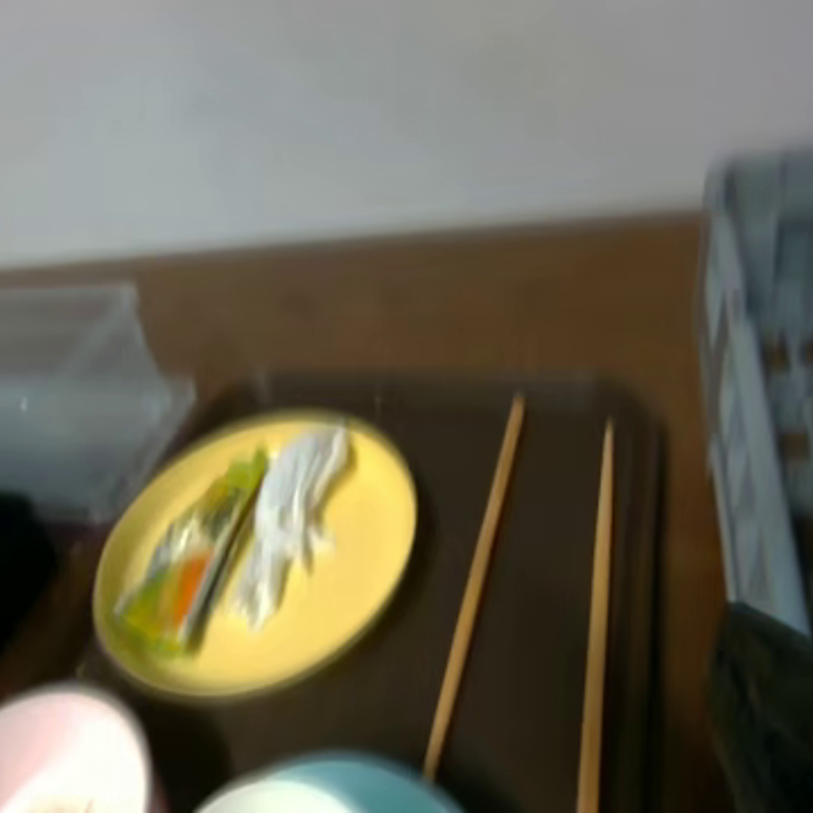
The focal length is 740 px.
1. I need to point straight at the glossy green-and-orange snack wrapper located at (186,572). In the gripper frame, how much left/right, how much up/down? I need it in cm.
left 8.3 centimetres, then down 18.7 centimetres
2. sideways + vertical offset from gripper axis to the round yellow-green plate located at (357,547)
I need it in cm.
right 1.3 centimetres, then down 16.6 centimetres
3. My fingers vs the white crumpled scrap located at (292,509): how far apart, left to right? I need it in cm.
left 2.3 centimetres
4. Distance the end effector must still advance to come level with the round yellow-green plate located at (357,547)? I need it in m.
0.258 metres
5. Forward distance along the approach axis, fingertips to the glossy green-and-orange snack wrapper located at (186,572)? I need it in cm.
26.3 centimetres
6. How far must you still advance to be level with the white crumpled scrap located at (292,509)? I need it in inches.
10.8 inches
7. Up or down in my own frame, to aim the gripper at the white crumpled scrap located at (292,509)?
down
